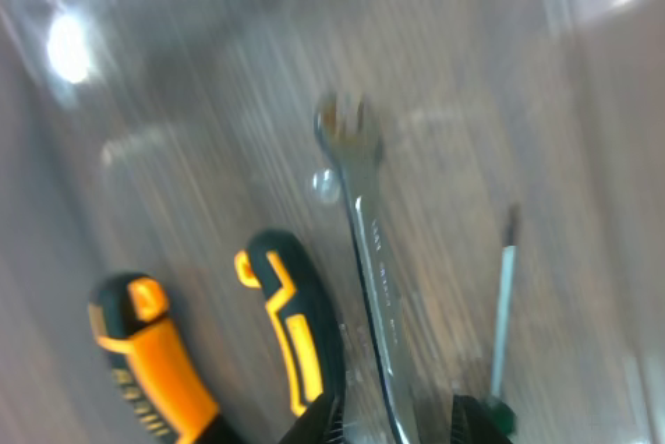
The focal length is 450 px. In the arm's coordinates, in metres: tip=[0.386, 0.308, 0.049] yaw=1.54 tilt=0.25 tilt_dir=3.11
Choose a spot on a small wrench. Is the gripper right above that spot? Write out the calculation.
Small wrench: at (347, 131)
Going straight down, the gripper lands at: (398, 322)
Offset right in the picture: about -0.016 m
Offset up in the picture: about 0.062 m
Picture right, in the arm's axes = (cos(yaw), sin(yaw)) = (cos(1.54), sin(1.54)) = (0.031, 1.000)
Picture up, in the arm's axes = (-sin(yaw), cos(yaw)) = (-1.000, 0.031)
Move = offset right * picture right + offset up * picture up = -0.016 * (0.031, 1.000) + 0.062 * (-1.000, 0.031) = (-0.062, -0.014) m
New position = tip + move = (0.386, 0.308) + (-0.062, -0.014) = (0.324, 0.294) m
Length of the move = sqrt((-0.062)^2 + (-0.014)^2) = 0.064 m
Lined up (within 0.02 m)? 0.064 >= 0.02, so no
